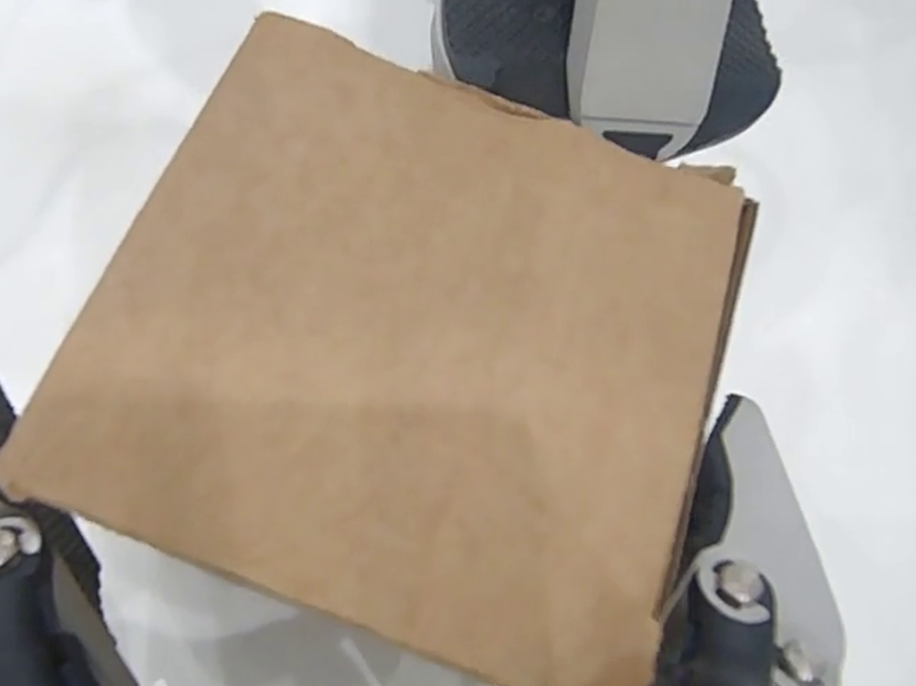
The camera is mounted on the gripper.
Width-wise, the carton comes in at 3.3 inches.
The range from the camera to the carton is 3.6 inches.
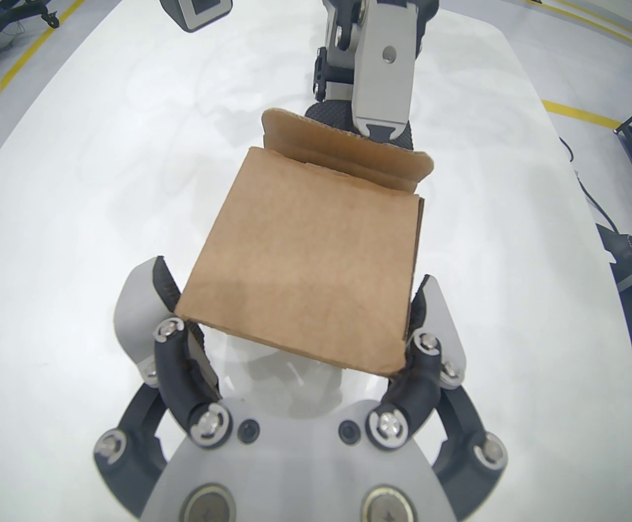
Width-wise, the box comes in at 3.3 inches.
The range from the camera to the box is 3.6 inches.
